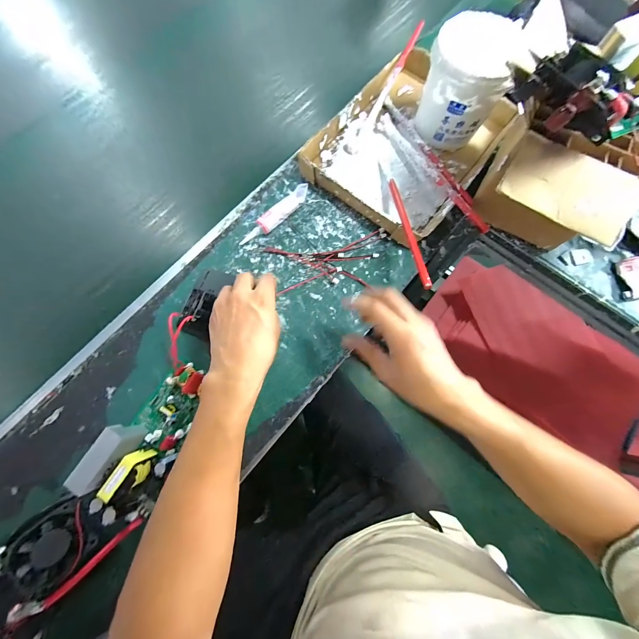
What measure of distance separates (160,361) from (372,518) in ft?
1.365

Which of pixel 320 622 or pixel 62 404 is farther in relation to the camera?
pixel 62 404

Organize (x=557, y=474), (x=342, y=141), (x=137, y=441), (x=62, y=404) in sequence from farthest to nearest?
(x=342, y=141) → (x=62, y=404) → (x=137, y=441) → (x=557, y=474)

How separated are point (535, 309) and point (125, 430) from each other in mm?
951

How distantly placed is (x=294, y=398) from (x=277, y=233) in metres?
0.251

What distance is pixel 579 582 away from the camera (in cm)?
37.6

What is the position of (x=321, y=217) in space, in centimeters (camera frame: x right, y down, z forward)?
(0.3, -16.2, 44.3)

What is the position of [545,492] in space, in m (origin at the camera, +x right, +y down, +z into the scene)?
(0.227, 0.174, 0.279)

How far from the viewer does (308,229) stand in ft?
1.434

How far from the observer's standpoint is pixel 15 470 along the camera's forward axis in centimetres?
35.9

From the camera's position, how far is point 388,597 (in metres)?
0.299

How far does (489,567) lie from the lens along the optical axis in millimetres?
327

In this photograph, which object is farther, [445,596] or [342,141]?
[342,141]

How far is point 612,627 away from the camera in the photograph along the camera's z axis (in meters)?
0.211

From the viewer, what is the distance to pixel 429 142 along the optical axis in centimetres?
47.4

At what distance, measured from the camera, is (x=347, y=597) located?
1.029 ft

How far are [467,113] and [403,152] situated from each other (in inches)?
3.85

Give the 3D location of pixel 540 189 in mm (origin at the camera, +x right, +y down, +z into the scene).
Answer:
(243, -142, 305)

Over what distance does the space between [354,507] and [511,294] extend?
2.352 feet

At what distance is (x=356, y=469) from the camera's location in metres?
0.503

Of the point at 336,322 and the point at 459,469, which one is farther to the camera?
the point at 459,469

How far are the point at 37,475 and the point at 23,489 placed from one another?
0.019 meters

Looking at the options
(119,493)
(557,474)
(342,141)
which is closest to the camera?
(557,474)
